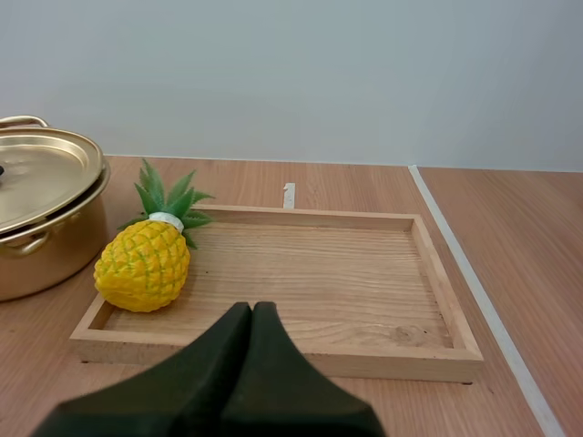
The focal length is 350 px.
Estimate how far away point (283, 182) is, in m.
0.44
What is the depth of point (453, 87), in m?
0.42
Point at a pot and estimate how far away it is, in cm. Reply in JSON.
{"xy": [56, 241], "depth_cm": 26.3}
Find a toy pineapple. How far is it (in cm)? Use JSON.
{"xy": [140, 275], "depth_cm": 22.4}
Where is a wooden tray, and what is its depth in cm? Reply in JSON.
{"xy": [357, 282], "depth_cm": 29.0}
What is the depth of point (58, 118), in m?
0.46
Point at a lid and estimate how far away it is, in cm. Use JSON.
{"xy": [49, 164], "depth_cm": 30.4}
